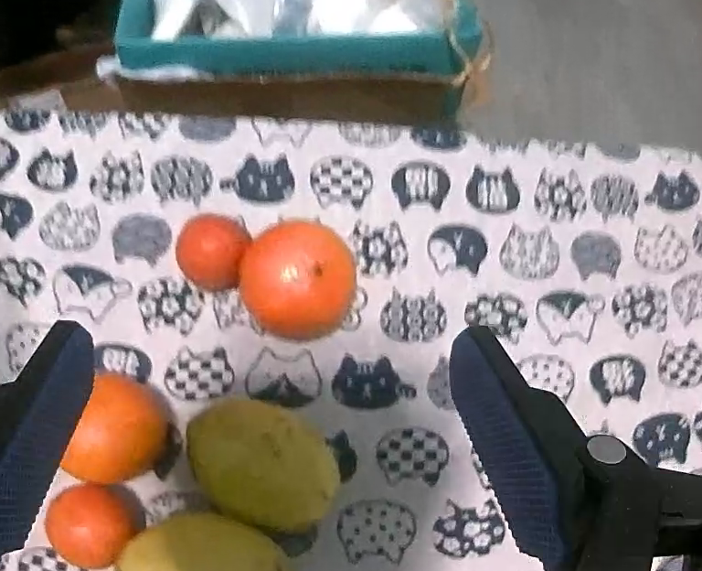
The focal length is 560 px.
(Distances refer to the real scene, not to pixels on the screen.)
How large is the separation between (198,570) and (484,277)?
9.68 inches

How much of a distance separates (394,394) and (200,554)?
0.15m

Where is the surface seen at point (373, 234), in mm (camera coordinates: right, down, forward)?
(15, -33, 368)

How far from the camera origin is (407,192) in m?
0.37

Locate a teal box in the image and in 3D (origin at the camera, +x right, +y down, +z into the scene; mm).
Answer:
[295,45], at (-46, -213, 469)

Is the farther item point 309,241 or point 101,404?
point 309,241

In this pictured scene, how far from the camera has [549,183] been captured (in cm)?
38.0

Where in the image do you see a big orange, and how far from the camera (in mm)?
(112, 426), 251 mm

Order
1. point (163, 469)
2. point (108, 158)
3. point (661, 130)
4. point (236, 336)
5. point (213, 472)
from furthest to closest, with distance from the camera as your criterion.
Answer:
point (661, 130) → point (108, 158) → point (236, 336) → point (163, 469) → point (213, 472)

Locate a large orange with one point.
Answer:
(297, 278)

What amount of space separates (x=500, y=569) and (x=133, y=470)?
20.4cm

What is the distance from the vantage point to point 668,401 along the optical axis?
1.048ft

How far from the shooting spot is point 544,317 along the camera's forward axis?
0.35 metres

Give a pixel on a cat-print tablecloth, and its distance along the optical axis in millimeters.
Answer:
(569, 255), 371 millimeters

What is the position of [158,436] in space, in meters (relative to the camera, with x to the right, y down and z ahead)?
(-0.094, 0.079, 0.269)

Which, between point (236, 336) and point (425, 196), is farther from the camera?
point (425, 196)

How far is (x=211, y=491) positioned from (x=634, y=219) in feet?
1.09

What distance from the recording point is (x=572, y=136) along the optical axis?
945mm

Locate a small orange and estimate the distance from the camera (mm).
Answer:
(91, 522), 238 mm

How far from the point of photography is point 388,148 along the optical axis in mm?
377

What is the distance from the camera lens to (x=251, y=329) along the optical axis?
1.111 ft

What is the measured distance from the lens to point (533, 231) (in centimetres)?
37.4
